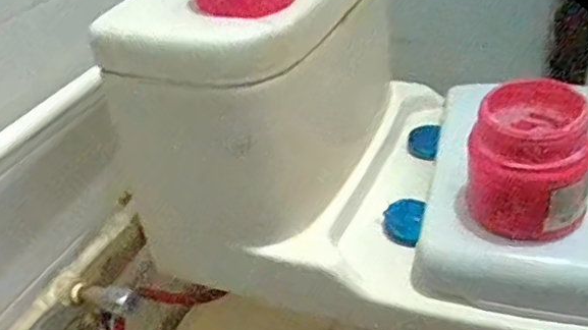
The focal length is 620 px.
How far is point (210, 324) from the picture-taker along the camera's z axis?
1037mm

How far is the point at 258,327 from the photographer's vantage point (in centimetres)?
102.9

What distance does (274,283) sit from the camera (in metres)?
0.65

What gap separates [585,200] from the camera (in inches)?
19.99

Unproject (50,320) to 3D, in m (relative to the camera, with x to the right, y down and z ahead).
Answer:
(-0.290, 0.185, 0.741)

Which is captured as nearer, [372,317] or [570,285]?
[570,285]

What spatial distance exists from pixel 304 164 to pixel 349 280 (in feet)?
1.19

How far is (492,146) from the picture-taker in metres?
0.49

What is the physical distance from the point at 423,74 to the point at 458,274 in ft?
1.07

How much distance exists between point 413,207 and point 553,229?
6.35 inches

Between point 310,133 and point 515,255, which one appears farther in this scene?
point 310,133

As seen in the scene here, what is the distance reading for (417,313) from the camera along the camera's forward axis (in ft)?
1.85

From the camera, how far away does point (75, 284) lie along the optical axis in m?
0.74

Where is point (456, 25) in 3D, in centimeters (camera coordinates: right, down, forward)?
(15.1, -13.0, 57.6)

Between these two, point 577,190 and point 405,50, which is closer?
point 577,190

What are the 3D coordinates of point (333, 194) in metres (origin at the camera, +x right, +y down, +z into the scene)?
(0.060, 0.044, 0.927)

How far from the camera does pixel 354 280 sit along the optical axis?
581 millimetres

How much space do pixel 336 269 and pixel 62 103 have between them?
0.31 m

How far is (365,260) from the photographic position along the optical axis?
1.983 ft

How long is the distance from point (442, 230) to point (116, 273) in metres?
0.41

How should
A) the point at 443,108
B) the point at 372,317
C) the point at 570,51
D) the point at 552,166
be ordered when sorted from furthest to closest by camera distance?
the point at 443,108
the point at 570,51
the point at 372,317
the point at 552,166

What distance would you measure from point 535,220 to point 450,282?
0.306 feet

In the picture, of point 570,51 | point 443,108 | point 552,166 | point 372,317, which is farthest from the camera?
point 443,108
